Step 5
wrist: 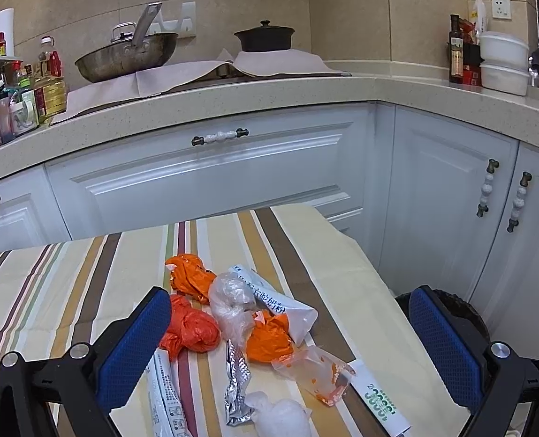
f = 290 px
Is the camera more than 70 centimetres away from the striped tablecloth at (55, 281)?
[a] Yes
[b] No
[b]

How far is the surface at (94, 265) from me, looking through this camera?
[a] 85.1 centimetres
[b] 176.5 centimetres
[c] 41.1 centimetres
[c]

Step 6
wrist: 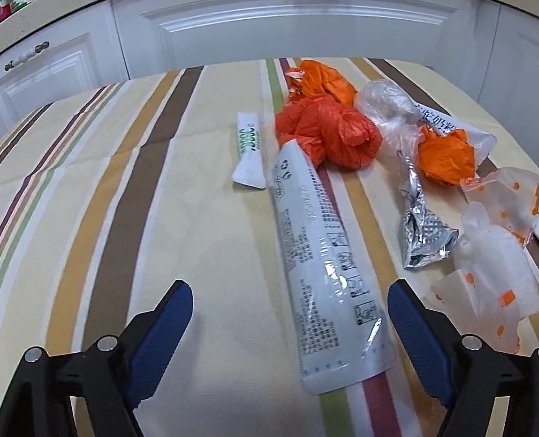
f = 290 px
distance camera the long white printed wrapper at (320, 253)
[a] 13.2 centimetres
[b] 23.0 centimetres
[a]

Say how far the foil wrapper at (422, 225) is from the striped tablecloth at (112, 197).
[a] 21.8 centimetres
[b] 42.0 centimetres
[a]

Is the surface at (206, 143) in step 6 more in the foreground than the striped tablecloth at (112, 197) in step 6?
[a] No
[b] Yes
[a]

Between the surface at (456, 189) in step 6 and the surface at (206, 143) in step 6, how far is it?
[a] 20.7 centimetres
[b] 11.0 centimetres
[a]

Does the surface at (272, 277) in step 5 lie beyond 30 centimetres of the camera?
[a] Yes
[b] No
[a]

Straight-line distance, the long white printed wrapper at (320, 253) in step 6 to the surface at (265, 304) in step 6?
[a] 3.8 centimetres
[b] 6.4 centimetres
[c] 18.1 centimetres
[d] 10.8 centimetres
[a]

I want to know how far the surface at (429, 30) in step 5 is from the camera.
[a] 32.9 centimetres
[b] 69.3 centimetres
[b]

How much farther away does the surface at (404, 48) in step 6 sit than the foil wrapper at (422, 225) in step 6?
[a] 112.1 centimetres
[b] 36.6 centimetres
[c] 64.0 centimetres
[b]

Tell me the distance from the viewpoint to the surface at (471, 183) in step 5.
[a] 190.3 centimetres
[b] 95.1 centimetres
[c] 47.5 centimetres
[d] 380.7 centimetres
[c]

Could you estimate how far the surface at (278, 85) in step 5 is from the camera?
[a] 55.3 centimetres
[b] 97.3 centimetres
[a]

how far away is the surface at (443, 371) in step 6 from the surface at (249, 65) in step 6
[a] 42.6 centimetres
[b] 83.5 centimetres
[a]

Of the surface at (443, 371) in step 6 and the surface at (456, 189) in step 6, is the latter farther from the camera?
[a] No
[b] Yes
[b]

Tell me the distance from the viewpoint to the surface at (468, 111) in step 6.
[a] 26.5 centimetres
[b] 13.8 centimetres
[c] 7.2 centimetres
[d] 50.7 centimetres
[a]

